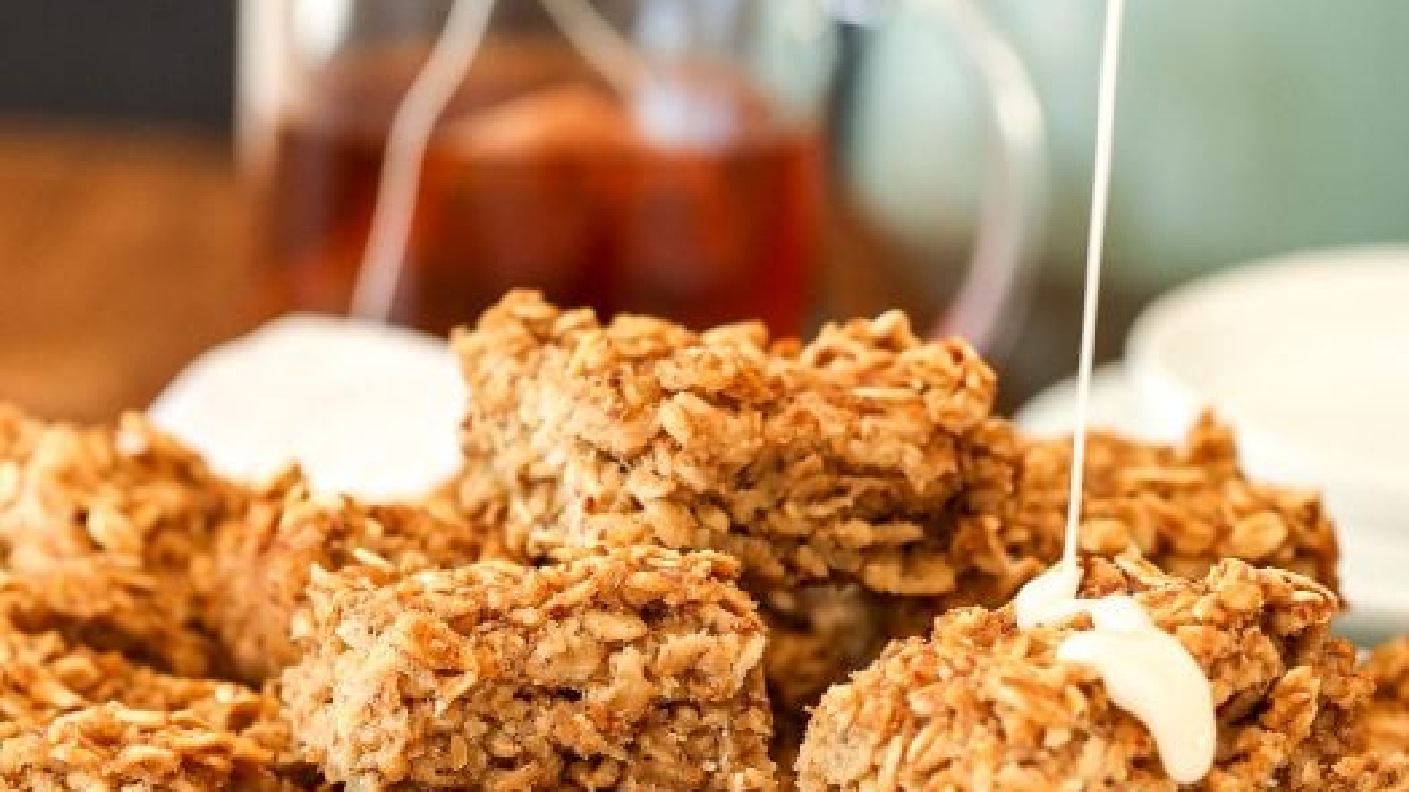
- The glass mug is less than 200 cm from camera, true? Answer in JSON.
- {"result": true}
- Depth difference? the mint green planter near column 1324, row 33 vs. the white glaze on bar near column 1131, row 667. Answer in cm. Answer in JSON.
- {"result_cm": 27.3}
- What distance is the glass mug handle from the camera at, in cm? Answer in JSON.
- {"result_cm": 81.7}
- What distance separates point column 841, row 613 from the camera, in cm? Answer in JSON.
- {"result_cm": 59.8}
